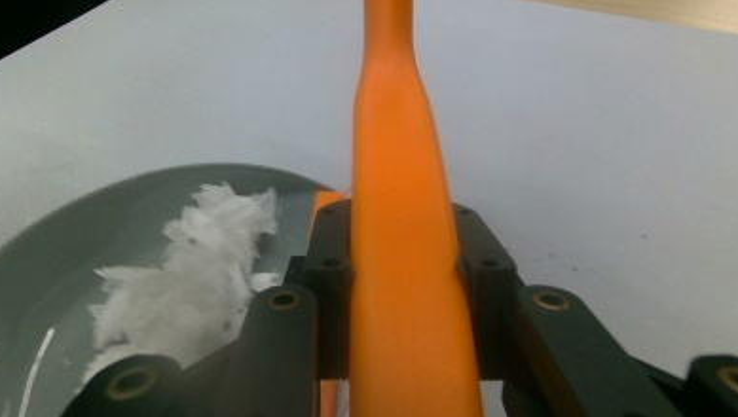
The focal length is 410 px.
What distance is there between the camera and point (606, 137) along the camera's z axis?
0.732ft

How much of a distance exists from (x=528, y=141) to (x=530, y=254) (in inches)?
2.90

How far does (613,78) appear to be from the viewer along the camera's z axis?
0.252 metres

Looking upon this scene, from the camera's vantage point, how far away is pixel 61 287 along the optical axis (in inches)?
7.39

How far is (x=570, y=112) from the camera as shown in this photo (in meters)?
0.238

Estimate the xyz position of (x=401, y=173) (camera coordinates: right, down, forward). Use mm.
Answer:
(8, -9, 102)

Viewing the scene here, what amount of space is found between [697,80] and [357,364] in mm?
276

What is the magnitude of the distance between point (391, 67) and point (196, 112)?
190mm

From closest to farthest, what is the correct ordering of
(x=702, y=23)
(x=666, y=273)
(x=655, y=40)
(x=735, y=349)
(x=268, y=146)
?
(x=735, y=349) < (x=666, y=273) < (x=268, y=146) < (x=655, y=40) < (x=702, y=23)

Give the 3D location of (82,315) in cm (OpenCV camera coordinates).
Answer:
(-13.2, 4.9, 18.5)

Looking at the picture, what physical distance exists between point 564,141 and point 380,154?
15.6 cm

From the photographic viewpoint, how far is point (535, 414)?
6.4 centimetres

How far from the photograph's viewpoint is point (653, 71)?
25.2 centimetres

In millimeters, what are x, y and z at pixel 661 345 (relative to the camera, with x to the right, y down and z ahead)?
(109, 51, 155)

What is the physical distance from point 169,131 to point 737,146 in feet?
1.058

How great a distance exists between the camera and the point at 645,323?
0.527 ft

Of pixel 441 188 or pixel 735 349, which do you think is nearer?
pixel 441 188

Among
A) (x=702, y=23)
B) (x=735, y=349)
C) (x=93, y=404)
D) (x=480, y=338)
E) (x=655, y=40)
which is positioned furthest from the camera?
(x=702, y=23)

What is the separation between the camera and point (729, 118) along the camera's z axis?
221 mm

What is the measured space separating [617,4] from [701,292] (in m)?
0.270

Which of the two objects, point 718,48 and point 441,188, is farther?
point 718,48

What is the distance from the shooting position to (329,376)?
0.081 m

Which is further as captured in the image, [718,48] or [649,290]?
[718,48]
